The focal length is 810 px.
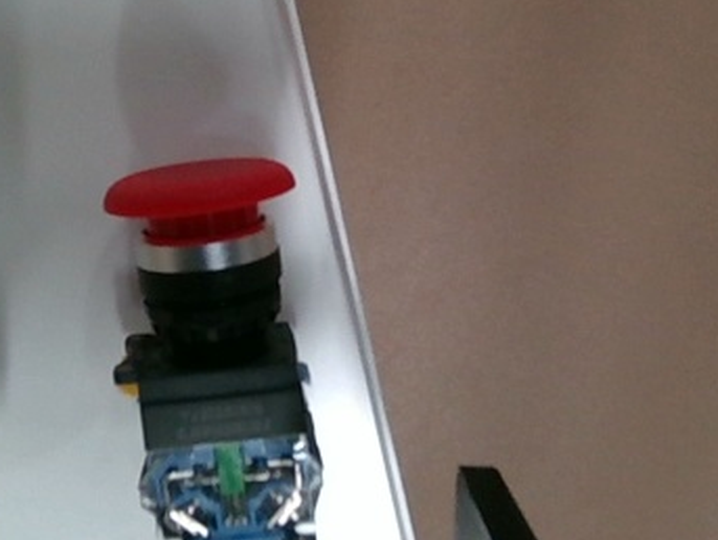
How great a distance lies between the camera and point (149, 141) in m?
0.182

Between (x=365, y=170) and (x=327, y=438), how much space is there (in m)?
0.158

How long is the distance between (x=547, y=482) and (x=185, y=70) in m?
0.258

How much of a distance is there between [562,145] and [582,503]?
6.08 inches

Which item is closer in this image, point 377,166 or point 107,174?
point 107,174

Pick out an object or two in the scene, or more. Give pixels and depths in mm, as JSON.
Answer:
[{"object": "button", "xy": [212, 356], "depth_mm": 161}]

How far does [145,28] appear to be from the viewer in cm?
17.8

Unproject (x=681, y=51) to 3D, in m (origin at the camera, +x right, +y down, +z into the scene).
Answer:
(0.131, -0.090, 0.337)

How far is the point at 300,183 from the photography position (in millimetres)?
185

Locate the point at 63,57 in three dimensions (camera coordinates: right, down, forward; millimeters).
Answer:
(-68, -49, 177)

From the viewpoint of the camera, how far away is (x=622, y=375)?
14.20 inches

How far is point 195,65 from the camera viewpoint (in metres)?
0.181

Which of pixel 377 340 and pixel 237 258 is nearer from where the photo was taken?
pixel 237 258

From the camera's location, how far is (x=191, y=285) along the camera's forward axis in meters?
0.156

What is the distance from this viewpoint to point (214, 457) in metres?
0.164

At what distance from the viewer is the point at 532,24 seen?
12.89 inches
